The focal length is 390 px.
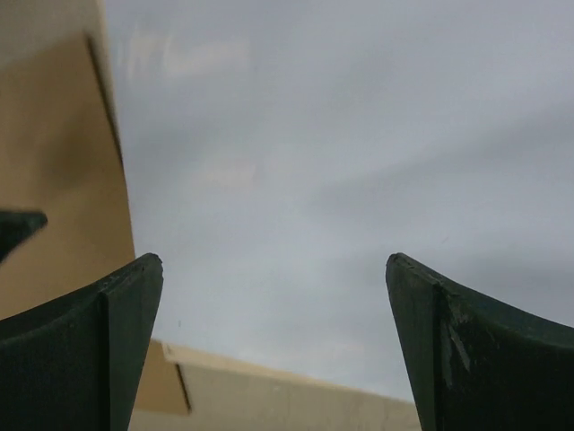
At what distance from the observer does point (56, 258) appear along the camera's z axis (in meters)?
0.333

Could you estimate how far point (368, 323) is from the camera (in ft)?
0.772

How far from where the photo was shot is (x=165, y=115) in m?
0.258

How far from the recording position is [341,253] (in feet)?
0.765

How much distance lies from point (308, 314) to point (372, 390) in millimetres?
62

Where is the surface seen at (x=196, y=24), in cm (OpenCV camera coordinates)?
(-5.5, -11.5, 23.5)

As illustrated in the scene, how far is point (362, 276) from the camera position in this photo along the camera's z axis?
0.231m

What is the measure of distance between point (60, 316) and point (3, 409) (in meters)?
0.025

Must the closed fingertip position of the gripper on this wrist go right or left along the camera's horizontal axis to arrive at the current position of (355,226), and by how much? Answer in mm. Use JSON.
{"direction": "right", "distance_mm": 45}

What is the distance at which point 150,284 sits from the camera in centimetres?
13.2

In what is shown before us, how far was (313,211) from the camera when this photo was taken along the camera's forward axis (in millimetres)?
234

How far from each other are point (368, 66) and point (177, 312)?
0.709 ft

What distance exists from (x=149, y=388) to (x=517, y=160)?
0.319 m

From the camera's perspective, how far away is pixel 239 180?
24.8cm

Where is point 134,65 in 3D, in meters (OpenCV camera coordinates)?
(-0.103, -0.100, 0.259)

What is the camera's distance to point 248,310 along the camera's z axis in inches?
10.49

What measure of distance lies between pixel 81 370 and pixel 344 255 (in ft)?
0.552

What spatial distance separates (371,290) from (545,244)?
9.1cm

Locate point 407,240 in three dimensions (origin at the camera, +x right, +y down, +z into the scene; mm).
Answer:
(67, 14, 217)

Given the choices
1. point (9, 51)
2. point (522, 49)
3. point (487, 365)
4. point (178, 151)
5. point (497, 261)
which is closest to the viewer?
point (487, 365)

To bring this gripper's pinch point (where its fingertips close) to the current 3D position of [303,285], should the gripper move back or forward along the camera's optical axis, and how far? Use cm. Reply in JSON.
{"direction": "forward", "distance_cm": 9.8}

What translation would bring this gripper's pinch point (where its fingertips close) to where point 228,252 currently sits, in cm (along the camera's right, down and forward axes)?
(-3.5, 0.8, 11.4)

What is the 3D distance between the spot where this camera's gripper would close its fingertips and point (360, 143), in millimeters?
98

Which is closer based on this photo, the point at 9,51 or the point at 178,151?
the point at 178,151

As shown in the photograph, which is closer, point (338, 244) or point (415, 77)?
point (415, 77)

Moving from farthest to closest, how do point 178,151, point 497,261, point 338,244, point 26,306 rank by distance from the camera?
point 26,306 > point 178,151 > point 338,244 > point 497,261
